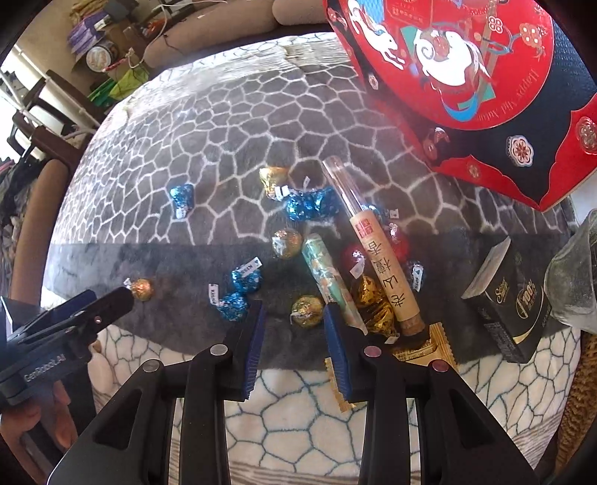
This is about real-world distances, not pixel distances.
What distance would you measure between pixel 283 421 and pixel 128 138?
43.0 cm

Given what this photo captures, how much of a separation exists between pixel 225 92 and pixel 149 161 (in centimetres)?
13.2

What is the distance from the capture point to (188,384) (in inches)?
2.27

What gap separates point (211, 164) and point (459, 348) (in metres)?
0.26

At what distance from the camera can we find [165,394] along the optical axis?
59 millimetres

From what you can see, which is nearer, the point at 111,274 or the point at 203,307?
the point at 203,307

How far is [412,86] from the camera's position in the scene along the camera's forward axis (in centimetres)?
11.5

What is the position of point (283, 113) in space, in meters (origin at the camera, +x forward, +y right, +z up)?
(0.204, -0.010, 0.135)

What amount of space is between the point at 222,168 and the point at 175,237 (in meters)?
0.08

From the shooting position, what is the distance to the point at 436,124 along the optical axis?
0.12m

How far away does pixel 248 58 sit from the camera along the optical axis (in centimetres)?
26.4

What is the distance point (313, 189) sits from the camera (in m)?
0.16

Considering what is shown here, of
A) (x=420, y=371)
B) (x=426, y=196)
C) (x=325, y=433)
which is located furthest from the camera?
(x=426, y=196)

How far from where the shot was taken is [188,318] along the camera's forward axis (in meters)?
0.16

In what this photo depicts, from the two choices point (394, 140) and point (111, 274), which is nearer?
point (394, 140)

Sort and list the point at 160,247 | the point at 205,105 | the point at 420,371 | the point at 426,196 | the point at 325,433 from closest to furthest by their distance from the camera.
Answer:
the point at 420,371
the point at 325,433
the point at 426,196
the point at 160,247
the point at 205,105

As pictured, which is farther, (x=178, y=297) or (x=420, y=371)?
(x=178, y=297)

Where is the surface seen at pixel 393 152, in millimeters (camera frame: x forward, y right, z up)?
(166, 83, 78)

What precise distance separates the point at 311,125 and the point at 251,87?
0.380ft

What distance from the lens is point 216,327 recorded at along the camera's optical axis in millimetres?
157

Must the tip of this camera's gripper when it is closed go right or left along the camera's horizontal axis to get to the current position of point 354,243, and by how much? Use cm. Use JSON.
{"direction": "right", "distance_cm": 4.0}

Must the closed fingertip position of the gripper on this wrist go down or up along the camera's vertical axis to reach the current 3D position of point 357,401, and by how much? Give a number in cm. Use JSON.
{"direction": "down", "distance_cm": 1.7}

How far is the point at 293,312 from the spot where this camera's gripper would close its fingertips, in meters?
0.02

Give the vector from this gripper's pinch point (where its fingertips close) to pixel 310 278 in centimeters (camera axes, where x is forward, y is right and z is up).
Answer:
(2.3, 1.0, 1.6)

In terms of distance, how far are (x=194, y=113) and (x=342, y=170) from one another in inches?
8.81

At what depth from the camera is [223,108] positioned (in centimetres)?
23.0

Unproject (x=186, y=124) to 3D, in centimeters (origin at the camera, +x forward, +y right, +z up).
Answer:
(24.0, -13.7, 15.8)
